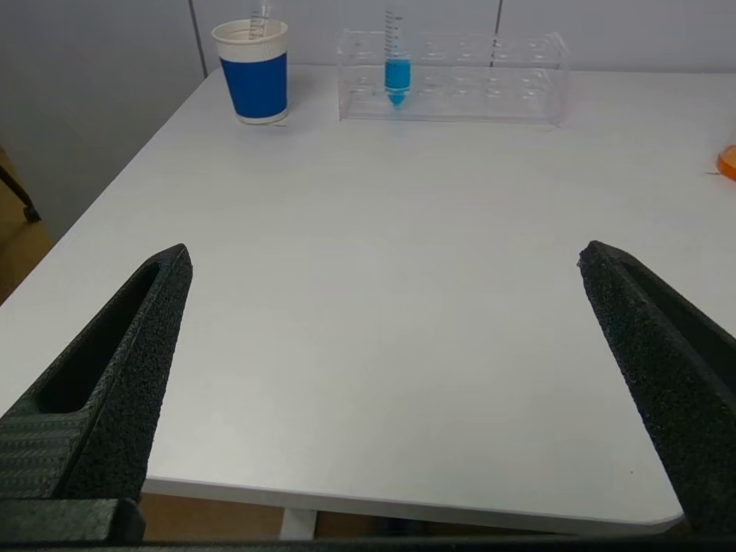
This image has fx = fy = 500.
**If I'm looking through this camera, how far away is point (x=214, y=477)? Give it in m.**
0.241

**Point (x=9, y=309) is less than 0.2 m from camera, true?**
No.

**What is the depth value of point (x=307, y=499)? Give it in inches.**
9.4

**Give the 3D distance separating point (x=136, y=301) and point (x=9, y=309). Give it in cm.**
30.4

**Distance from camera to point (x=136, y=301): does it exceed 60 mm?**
Yes.

